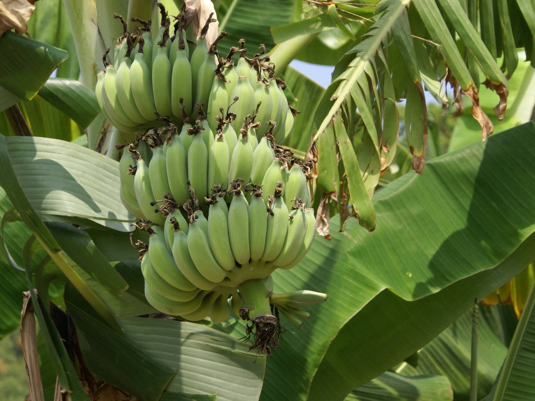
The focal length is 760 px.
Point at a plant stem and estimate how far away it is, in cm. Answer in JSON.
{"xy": [255, 297], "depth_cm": 112.3}
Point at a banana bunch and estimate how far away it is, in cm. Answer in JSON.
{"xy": [208, 178], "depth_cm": 113.6}
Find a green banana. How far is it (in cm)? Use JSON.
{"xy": [181, 79], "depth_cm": 115.7}
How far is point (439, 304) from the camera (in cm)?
163.0
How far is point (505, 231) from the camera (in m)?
1.626
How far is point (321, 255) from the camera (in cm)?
166.8
